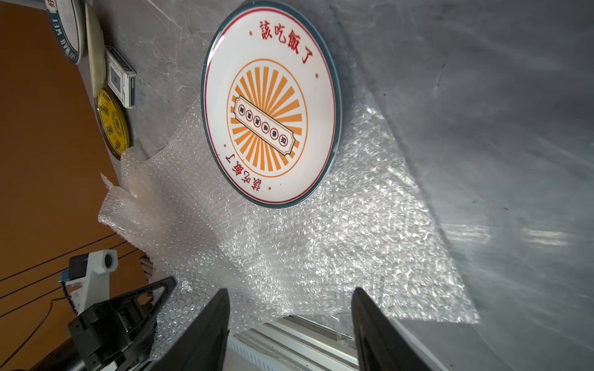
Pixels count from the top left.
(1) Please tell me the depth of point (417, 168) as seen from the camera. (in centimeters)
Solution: Roughly 16 centimeters from the viewpoint.
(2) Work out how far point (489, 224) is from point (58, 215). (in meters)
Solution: About 0.87 meters, straight-line.
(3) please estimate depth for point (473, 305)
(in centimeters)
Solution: Close to 16 centimeters.
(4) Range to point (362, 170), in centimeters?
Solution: 19 centimeters from the camera.
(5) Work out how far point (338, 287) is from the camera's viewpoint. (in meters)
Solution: About 0.24 meters from the camera.
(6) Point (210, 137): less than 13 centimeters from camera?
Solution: no
